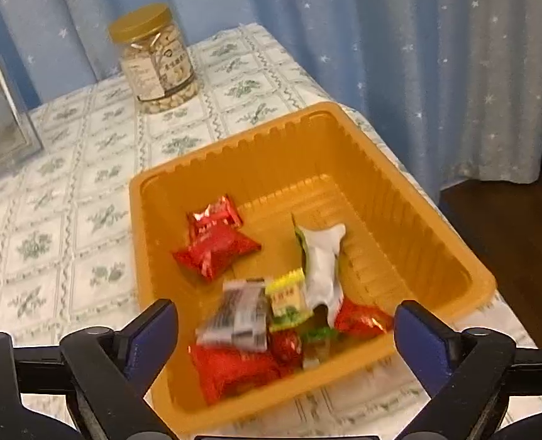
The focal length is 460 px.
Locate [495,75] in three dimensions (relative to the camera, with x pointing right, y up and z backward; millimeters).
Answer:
(631, 405, -1177)

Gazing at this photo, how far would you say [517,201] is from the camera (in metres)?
1.37

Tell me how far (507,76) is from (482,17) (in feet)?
0.64

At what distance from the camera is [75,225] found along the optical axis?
1.702 ft

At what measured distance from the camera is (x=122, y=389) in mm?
73

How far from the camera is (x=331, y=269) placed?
35.9 cm

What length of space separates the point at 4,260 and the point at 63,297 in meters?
0.13

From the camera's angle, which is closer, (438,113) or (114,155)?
(114,155)

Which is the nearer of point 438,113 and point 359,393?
point 359,393

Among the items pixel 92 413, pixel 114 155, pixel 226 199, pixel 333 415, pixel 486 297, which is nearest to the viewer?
pixel 92 413

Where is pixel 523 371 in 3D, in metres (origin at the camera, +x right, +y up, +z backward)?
(0.050, -0.031, -0.081)

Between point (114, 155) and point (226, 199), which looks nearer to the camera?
point (226, 199)

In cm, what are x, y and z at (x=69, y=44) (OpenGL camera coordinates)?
(-38.8, 33.0, -79.7)

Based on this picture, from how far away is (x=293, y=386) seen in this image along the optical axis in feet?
0.82

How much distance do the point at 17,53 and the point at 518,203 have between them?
1447 millimetres

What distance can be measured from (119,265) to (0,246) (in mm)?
203

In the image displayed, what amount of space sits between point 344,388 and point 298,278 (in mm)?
86

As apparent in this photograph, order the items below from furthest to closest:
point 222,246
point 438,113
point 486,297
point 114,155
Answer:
1. point 438,113
2. point 114,155
3. point 222,246
4. point 486,297

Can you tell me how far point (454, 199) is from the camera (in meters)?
1.44

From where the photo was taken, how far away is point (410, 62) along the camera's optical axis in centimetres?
98.0

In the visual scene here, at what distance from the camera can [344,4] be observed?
964 mm

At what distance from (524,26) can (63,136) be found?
1128 millimetres

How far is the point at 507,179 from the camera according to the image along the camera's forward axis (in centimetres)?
139.5
